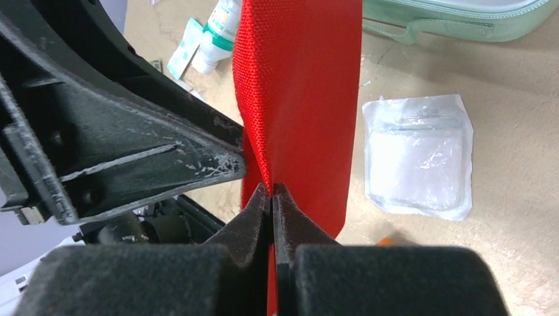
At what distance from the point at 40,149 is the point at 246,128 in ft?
0.277

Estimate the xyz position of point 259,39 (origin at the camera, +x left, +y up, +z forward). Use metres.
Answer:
(0.006, 0.038, 0.102)

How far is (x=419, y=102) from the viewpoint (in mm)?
295

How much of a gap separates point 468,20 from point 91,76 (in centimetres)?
22.7

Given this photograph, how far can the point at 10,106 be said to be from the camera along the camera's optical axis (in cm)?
11.9

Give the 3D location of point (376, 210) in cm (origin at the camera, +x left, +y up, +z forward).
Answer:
(-9.9, -5.4, 33.1)

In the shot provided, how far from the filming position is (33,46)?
0.359ft

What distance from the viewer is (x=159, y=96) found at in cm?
16.0

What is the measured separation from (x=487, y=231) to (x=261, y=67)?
0.269 metres

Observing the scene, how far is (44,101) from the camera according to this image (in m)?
0.127

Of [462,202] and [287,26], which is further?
[462,202]

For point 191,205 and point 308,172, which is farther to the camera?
point 191,205

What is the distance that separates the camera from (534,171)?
9.99 inches

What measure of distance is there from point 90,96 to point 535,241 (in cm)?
32.6

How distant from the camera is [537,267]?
26.0cm

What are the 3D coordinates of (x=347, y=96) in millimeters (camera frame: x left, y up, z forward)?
(-36, 33, 170)

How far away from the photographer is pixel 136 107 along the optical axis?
133 mm

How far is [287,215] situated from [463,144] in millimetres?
235

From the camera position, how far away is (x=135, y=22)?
0.537m

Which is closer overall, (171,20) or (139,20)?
(171,20)

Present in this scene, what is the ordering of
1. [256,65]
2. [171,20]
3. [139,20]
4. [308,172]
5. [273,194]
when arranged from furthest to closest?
[139,20], [171,20], [308,172], [273,194], [256,65]

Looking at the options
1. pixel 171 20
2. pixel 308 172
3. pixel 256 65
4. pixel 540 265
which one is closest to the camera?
pixel 256 65

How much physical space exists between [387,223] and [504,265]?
101 mm
